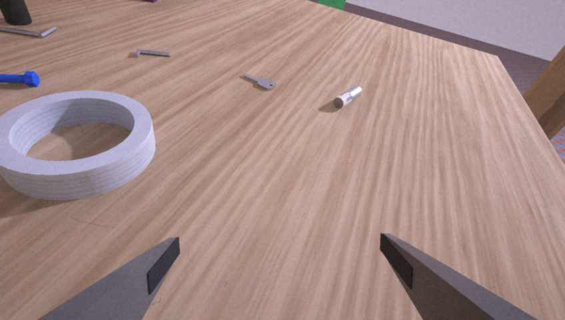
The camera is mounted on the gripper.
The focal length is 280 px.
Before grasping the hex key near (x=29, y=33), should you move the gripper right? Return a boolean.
False
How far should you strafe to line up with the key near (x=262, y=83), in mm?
Left: 21 millimeters
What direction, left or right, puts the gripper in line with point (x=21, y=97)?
Left
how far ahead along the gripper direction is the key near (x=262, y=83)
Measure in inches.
Around 8.7 inches
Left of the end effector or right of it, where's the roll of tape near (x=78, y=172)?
Left
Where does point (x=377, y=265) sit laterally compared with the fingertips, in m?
Right: 0.066 meters
